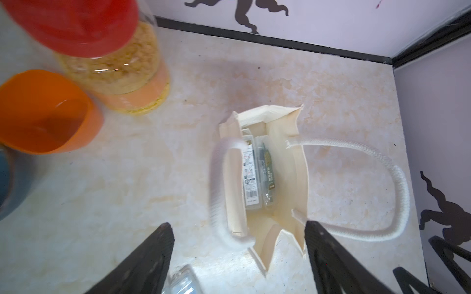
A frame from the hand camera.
Relative to the hand, does the red-lidded jar at (77, 26) fall on the left or right?
left

250 mm forward along the gripper axis — would that still leave it short of the red-lidded jar at (77, 26)? Answer yes or no.
no

Would the orange cup at (42, 114) remain out ahead of the end effector after it moves 300 mm forward? Answer yes or no.
no

Is the orange cup at (42, 114) on the left or right of the gripper as seen in the photo?
left

